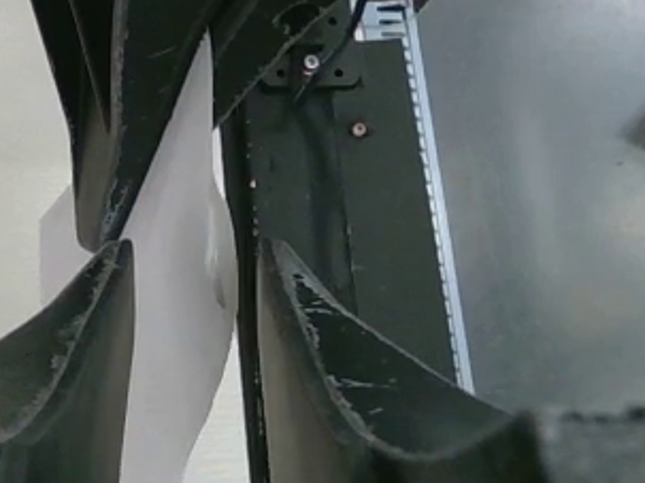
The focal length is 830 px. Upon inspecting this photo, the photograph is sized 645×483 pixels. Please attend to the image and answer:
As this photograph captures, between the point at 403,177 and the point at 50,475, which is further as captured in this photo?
the point at 403,177

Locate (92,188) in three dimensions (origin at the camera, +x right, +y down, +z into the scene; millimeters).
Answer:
(-53, -12, 186)

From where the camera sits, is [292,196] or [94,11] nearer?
[94,11]

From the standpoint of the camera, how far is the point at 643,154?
2.015ft

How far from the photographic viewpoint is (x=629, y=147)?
2.009 ft

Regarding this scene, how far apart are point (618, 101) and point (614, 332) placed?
16.8cm

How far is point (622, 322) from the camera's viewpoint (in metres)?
0.57

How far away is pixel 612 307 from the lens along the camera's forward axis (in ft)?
1.89

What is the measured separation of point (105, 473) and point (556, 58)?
0.57m

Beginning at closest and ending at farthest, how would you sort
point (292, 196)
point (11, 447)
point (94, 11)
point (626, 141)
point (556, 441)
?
point (556, 441), point (11, 447), point (94, 11), point (292, 196), point (626, 141)

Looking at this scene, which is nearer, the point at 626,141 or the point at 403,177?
the point at 403,177

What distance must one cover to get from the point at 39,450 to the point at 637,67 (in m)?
0.64

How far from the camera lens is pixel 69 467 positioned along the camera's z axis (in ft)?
0.26

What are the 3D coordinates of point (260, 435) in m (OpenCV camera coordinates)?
(-0.038, 0.115, 0.509)

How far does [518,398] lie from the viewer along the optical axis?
0.54 meters

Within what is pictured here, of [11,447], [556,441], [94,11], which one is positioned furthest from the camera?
[94,11]

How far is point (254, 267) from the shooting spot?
1.729 ft

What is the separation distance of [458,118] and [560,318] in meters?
0.15

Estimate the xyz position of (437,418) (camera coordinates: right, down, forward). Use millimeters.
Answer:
(10, 16, 78)

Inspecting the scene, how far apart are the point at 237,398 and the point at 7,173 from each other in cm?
20.0

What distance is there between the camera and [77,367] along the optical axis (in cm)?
8.9

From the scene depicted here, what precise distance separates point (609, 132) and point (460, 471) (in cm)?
60.5

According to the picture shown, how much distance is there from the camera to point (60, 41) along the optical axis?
188 millimetres
